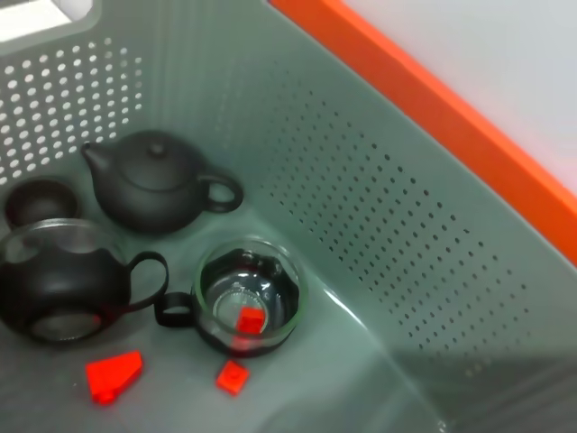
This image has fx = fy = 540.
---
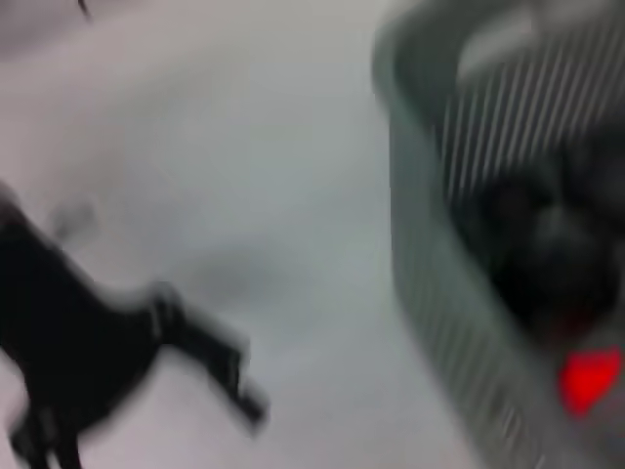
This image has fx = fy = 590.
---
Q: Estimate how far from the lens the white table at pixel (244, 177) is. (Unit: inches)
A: 20.2 in.
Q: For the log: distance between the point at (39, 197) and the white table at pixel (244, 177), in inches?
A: 7.1 in.
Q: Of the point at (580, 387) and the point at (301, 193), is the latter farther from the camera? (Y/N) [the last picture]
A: Y.
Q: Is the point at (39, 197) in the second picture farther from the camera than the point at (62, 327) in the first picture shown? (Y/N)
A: Y.
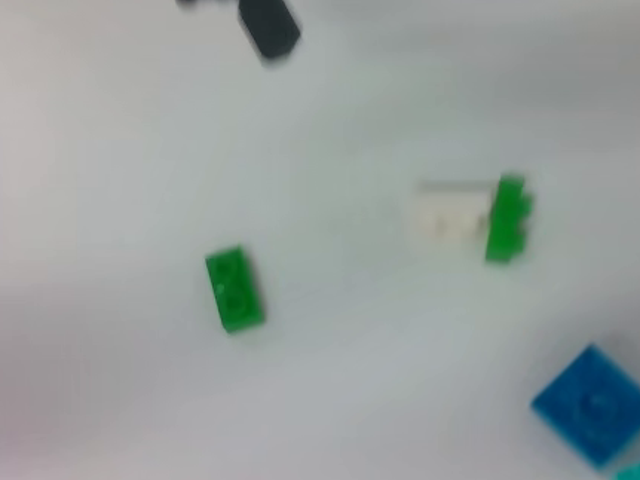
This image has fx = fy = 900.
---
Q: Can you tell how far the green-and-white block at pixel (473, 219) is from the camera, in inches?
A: 13.9 in.
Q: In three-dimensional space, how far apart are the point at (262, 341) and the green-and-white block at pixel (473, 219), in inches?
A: 3.8 in.
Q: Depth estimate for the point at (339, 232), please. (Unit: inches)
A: 14.5 in.
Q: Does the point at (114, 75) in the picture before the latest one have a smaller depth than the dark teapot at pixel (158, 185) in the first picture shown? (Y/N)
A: N.
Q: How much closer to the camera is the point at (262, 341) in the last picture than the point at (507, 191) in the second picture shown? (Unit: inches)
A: 3.4 in.
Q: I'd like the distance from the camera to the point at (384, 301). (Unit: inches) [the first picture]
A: 14.7 in.
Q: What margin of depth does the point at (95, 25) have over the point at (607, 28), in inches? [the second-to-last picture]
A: 10.2 in.
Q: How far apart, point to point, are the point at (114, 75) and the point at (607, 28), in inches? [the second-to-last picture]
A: 17.3 in.
